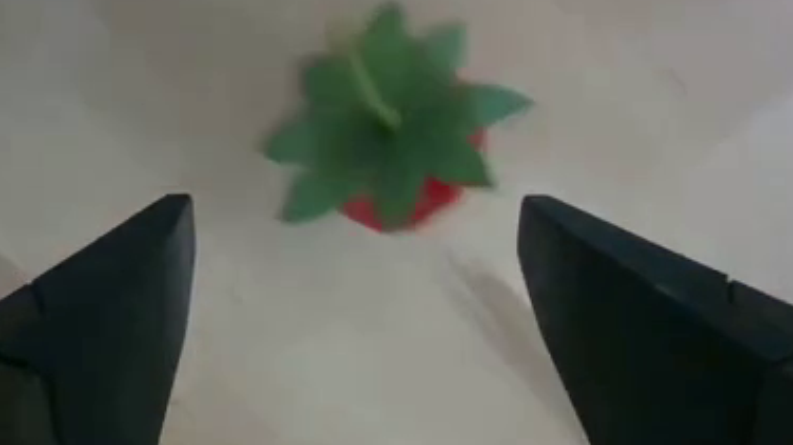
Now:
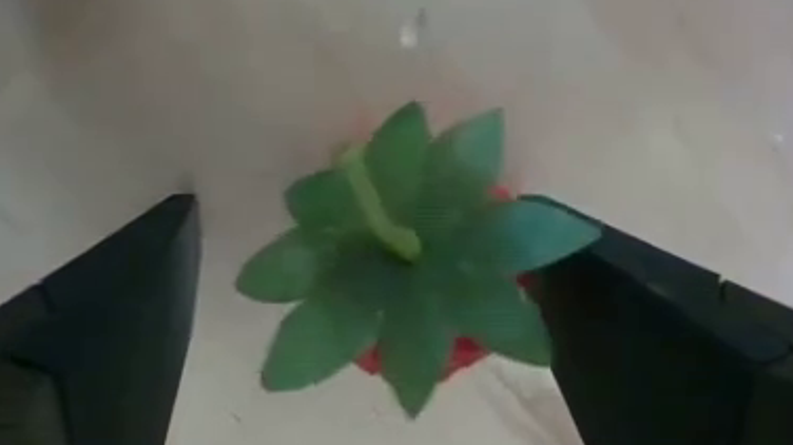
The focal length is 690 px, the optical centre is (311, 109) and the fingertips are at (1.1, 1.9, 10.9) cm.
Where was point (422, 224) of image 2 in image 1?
[402, 105]
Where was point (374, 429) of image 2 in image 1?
[352, 285]
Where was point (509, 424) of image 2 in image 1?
[457, 305]
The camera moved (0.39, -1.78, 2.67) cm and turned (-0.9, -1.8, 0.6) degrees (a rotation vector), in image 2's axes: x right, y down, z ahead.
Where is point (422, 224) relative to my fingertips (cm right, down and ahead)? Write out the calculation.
Match in image 1: (402, 105)
Lens distortion: small
Without the rotation = (402, 105) rotated by (0.9, 1.8, -0.6) degrees = (424, 93)
Parallax in y = 93 − 224 = -131 px
Pixels from centre = 93 − 109 = -16 px
Depth = (focal length × move down − pixels from centre × move ahead) / parallax = (690 × (-1.78) − (-16) × 2.67) / (-131) = (-1228.2 − (-42.72)) / (-131) = -1185.48 / (-131) = 9.0 cm
Right of the camera = (x − centre x) × depth / focal length = (422 − 311) × 9.0 / 690 = 1.4 cm
Down from the camera = (y − centre y) × depth / focal length = (224 − 109) × 9.0 / 690 = 1.5 cm
From the fingertips = (right, down, depth) − fingertips = (1.4, 1.5, 9.0) − (1.1, 1.9, 10.9) = (0.3, -0.4, -1.9) cm
Between the fingers? yes
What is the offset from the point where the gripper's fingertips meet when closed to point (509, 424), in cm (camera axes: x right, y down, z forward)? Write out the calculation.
Match in image 1: (457, 305)
Lens distortion: small
Without the rotation = (457, 305) rotated by (0.9, 1.8, -0.6) degrees = (481, 293)
Parallax in y = 293 − 424 = -131 px
Pixels from centre = 293 − 109 = 184 px
Depth = (focal length × move down − pixels from centre × move ahead) / parallax = (690 × (-1.78) − 184 × 2.67) / (-131) = (-1228.2 − 491.28) / (-131) = -1719.48 / (-131) = 13.1 cm
Right of the camera = (x − centre x) × depth / focal length = (509 − 311) × 13.1 / 690 = 3.8 cm
Down from the camera = (y − centre y) × depth / focal length = (424 − 109) × 13.1 / 690 = 6.0 cm
From the fingertips = (right, down, depth) − fingertips = (3.8, 6.0, 13.1) − (1.1, 1.9, 10.9) = (2.7, 4.1, 2.2) cm
Between the fingers? no
